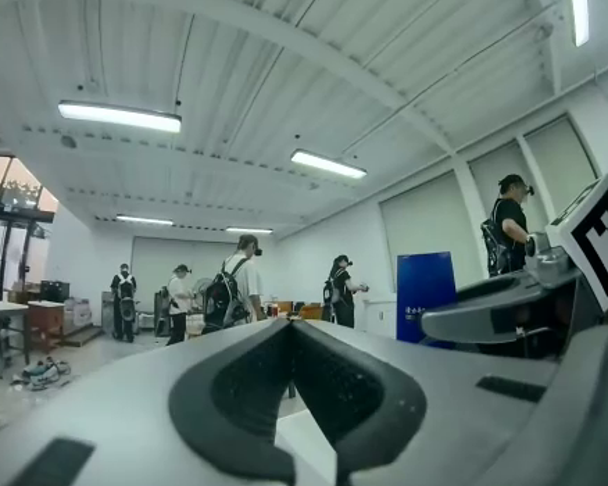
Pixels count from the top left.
### Determine whether pixel (233, 188) is positioned at a distance of less than 7 ft from the camera. Answer in JSON.
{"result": false}

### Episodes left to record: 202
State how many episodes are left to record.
There are 202 episodes left to record.

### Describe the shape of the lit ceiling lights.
They are long, narrow rectangles.

### Of pixel (257, 133) and the blue panel at pixel (426, 295), which is a longer way from the camera? Answer in JSON.
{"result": "pixel (257, 133)"}

### If I'm looking through this camera, how far away is pixel (437, 110), in feet? Answer in JSON.
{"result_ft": 7.0}

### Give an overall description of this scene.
Several people wearing dark headgear, some with backpacks, stand around a bright indoor room with white walls and a ribbed ceiling. Tables and various items are spread around the room, and a blue panel stands toward the right. Gripper parts fill the foreground.

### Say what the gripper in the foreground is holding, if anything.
Nothing that can be seen

